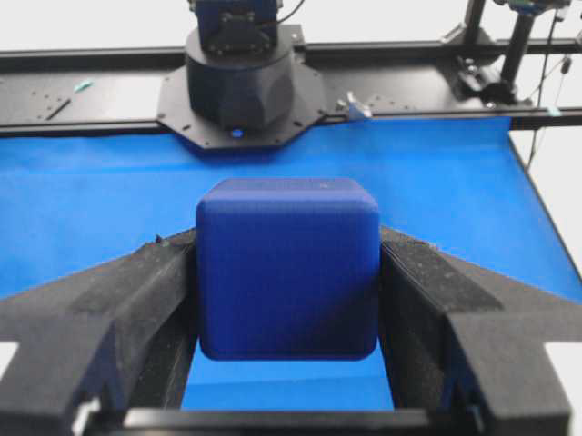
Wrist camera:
Relative to the spot at (266,366), the spot at (35,136) is further back by 18.8 cm.
The straight-line distance between the spot at (266,366) and the spot at (513,307) is 39.2 cm.
As the crow flies, the spot at (331,28) to the spot at (562,189) is 40.6 cm.
The distance between the lens and the spot at (513,307) is 9.6 cm.
By my estimate, the spot at (562,189) is 61.5 cm from the camera.
The spot at (229,67) and the spot at (331,28) differ in depth, and the closer of them is the spot at (229,67).
In this image, the depth of the spot at (59,96) is roughly 72.4 cm.
Going straight from the spot at (229,67) to the spot at (59,96) covers 25.7 cm.
